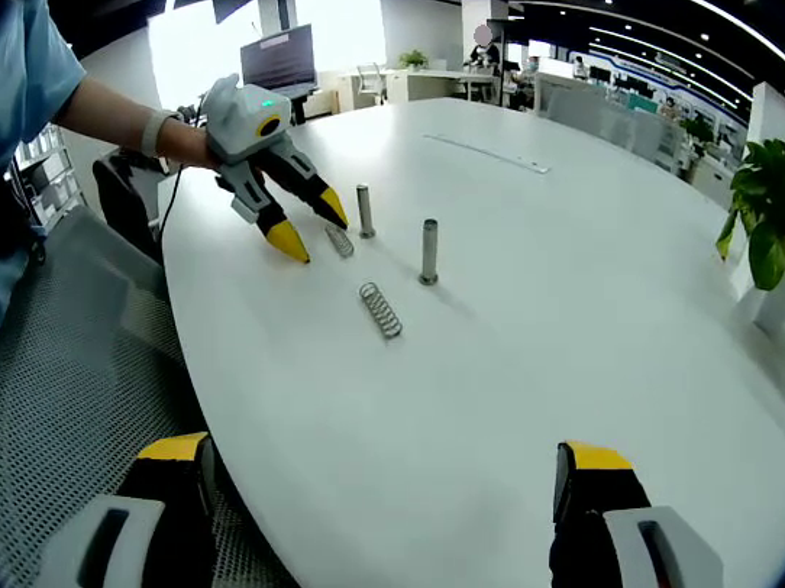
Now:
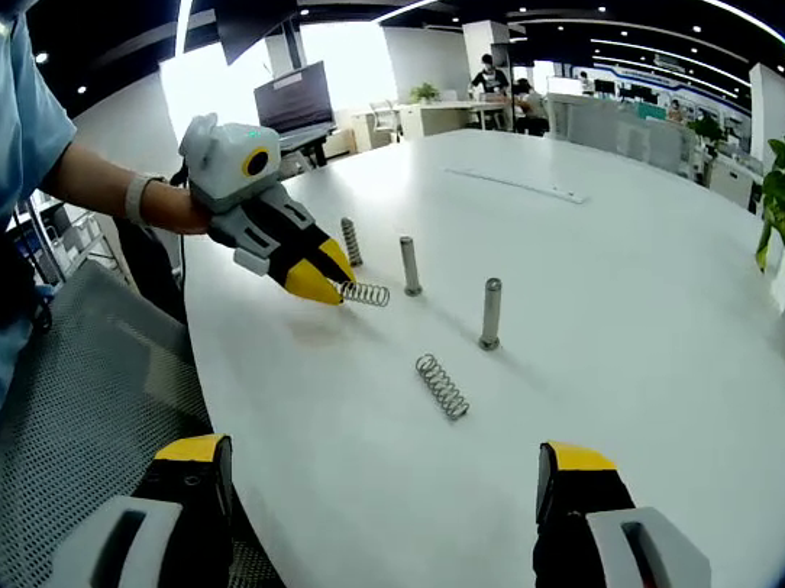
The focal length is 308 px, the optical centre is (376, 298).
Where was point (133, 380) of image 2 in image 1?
[113, 312]
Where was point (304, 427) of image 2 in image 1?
[264, 347]
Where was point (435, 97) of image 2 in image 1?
[423, 65]
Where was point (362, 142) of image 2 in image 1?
[346, 103]
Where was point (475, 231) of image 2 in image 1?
[438, 188]
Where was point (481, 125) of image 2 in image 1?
[467, 96]
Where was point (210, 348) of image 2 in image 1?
[185, 283]
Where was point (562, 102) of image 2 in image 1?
[551, 82]
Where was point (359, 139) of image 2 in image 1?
[343, 100]
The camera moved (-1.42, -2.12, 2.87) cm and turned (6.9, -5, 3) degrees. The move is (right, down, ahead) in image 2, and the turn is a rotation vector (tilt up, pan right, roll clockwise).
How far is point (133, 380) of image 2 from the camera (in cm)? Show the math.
Same point in image 1: (113, 312)
Lens distortion: too large to triangulate
Depth by eye ≈ 21.6 cm
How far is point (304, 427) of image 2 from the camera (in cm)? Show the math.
Same point in image 1: (264, 347)
Lens distortion: too large to triangulate
Depth by eye ≈ 19.9 cm
